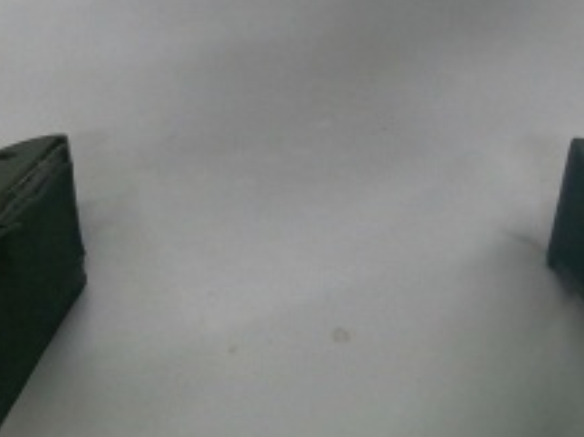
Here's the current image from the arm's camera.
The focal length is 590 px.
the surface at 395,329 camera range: 3.9in
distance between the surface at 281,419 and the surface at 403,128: 2.2in
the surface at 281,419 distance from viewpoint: 3.7in
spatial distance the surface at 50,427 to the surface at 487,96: 3.8in
